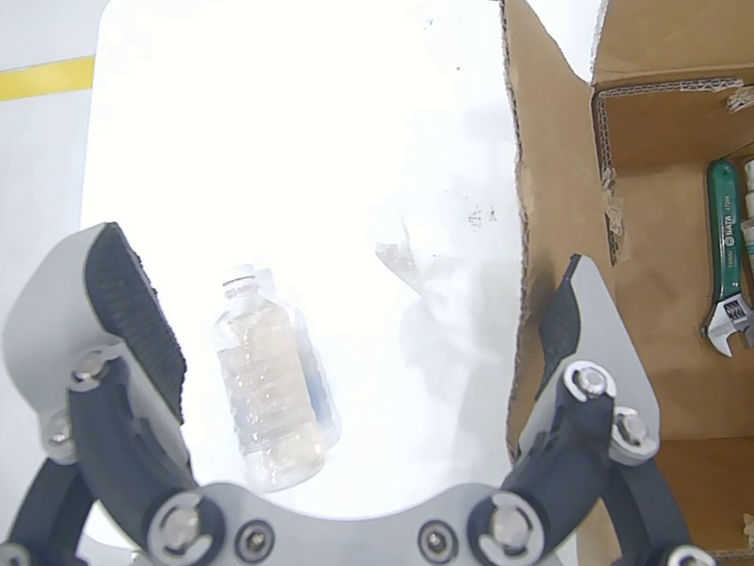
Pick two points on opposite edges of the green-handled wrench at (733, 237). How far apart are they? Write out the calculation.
True span: about 15.0 cm
Edge pixels: (730, 357), (735, 169)
Span in the image = sqrt((735 - 730)^2 + (357 - 169)^2) = 188 px
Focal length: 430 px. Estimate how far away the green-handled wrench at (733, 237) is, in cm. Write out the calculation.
Distance from the camera = focal length * true span / span in the image = 430 * 15.0 / 188 = 34.3 cm
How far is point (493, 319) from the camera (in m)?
0.36
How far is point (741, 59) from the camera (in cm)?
20.4
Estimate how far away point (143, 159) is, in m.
0.45
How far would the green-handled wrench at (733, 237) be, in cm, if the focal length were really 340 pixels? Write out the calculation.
Distance from the camera = focal length * true span / span in the image = 340 * 15.0 / 188 = 27.1 cm
